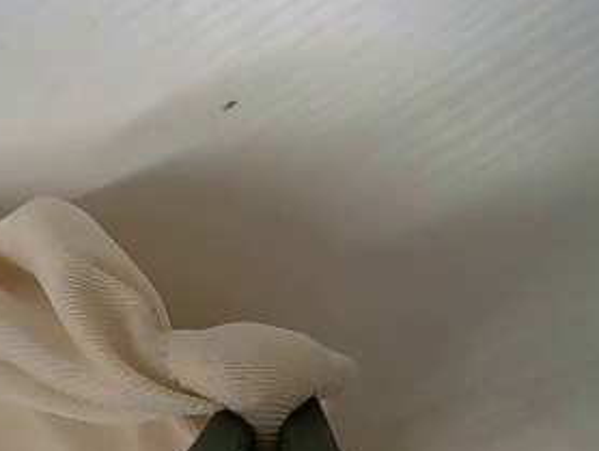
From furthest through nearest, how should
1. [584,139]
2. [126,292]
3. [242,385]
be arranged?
[584,139] → [126,292] → [242,385]

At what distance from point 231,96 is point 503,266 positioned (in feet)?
0.262

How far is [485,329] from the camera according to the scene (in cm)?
21.9

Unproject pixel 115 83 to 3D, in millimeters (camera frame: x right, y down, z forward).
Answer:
(-47, -36, 218)

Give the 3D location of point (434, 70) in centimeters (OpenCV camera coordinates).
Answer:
(3.1, -3.5, 19.8)

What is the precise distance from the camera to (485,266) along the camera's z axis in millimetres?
213

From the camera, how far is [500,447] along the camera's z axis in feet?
0.761

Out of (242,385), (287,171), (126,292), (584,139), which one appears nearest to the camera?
(242,385)

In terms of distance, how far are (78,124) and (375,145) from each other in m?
0.079

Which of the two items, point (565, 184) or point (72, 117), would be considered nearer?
point (565, 184)

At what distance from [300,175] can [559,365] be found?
8.4cm

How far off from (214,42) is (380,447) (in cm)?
12.2

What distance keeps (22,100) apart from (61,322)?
0.072 meters

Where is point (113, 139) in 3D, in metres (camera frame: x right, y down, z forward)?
(-0.049, -0.022, 0.224)

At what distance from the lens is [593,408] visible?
0.723 feet

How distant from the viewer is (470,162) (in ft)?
0.669

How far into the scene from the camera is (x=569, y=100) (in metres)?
0.193

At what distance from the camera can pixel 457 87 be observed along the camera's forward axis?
198 millimetres

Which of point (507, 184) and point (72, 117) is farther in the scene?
point (72, 117)

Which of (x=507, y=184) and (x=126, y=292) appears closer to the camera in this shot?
(x=126, y=292)

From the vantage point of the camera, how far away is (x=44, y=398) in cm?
20.4

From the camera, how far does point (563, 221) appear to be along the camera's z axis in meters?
0.204

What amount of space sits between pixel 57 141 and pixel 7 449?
3.43 inches
